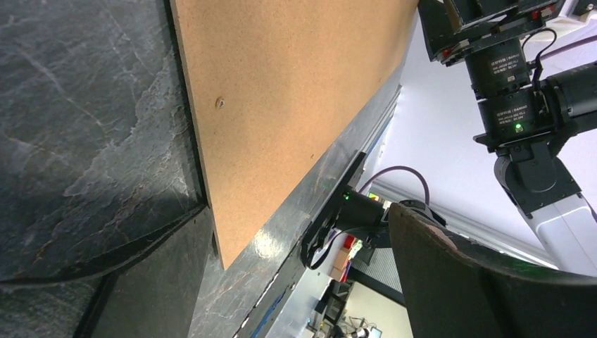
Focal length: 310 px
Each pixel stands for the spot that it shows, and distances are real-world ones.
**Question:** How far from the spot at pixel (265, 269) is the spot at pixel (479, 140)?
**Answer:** about 30.5 centimetres

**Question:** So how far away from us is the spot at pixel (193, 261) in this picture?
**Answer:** about 11.8 centimetres

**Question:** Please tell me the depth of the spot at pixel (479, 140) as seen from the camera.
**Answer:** about 38.2 centimetres

